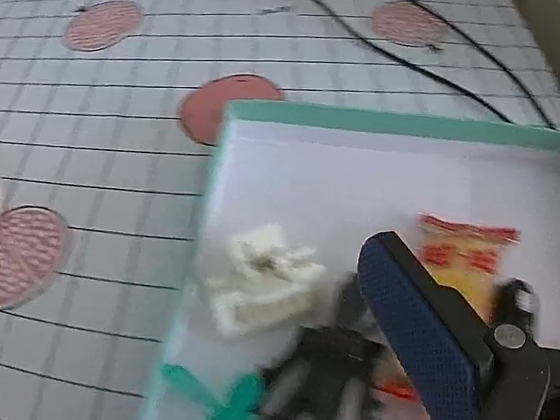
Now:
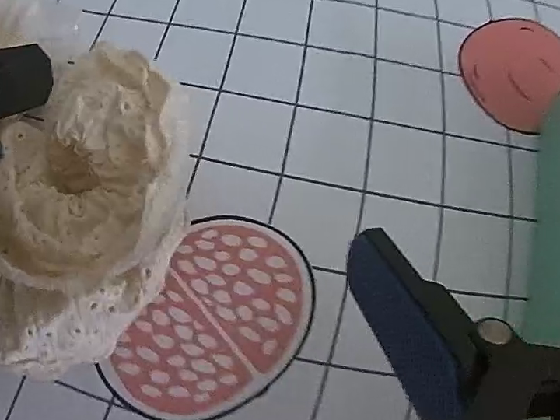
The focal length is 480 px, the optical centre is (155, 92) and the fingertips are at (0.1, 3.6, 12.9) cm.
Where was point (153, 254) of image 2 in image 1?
out of view
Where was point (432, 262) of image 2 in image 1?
[136, 222]
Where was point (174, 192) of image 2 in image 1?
out of view
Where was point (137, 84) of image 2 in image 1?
out of view
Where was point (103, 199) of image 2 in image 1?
out of view
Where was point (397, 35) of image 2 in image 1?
[142, 100]
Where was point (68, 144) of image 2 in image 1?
out of view
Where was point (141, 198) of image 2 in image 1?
out of view
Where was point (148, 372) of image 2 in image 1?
out of view
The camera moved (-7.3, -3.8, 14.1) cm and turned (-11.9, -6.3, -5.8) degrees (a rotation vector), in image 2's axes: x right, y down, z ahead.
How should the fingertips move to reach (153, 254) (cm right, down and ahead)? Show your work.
In image 1: out of view, so can't triangulate
Estimated depth ≈ 13.1 cm
Right of the camera ≈ -0.1 cm
Down from the camera ≈ 4.6 cm
From the fingertips = (right, down, depth) - fingertips = (-0.1, 4.6, 13.1) - (0.1, 3.6, 12.9) = (-0.2, 1.0, 0.2) cm
Between the fingers? yes
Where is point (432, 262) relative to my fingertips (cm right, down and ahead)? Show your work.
In image 1: (136, 222)
Lens distortion: too large to triangulate
Estimated depth ≈ 12.9 cm
Right of the camera ≈ 8.9 cm
Down from the camera ≈ 5.5 cm
From the fingertips = (right, down, depth) - fingertips = (8.9, 5.5, 12.9) - (0.1, 3.6, 12.9) = (8.8, 1.9, 0.0) cm
Between the fingers? no
